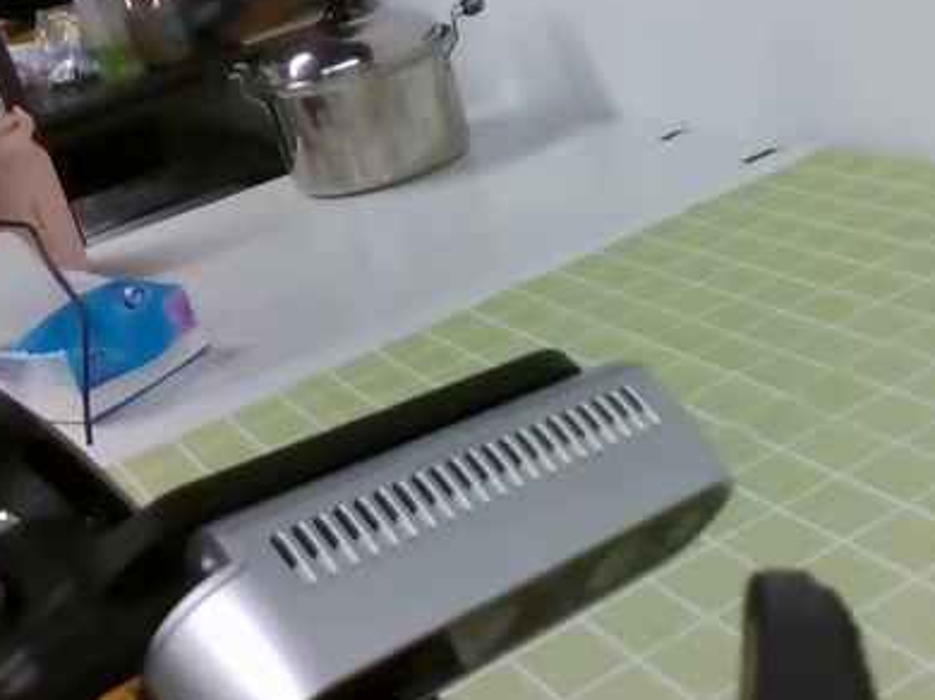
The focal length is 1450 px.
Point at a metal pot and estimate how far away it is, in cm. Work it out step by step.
Pixel: (363, 99)
Edges: (355, 14), (376, 188)
Span in pixels = √((376 - 355)² + (188 - 14)²) = 175 px
Real span ≈ 18.1 cm
Distance from the camera = focal length × real span / span in pixels = 1450 × 18.1 / 175 = 150.0 cm
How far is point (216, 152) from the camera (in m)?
2.276
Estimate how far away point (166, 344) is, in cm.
111.4
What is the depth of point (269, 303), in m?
1.201
